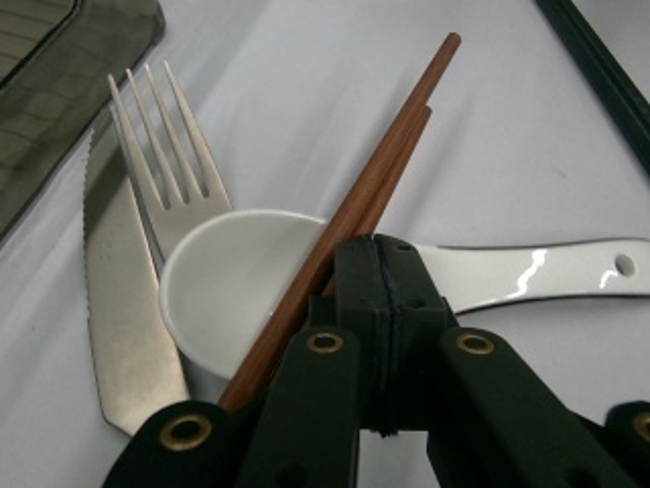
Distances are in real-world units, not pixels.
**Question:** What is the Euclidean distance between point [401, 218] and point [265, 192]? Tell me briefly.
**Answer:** roughly 1.7 inches

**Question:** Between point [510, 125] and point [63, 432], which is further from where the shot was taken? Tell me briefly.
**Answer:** Point [510, 125] is more distant.

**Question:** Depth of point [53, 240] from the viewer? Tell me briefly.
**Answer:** Somewhere near 5.1 inches.

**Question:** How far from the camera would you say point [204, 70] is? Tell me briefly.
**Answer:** The depth is 6.4 inches.

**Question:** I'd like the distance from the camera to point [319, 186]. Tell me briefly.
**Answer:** Maybe 5.5 inches.

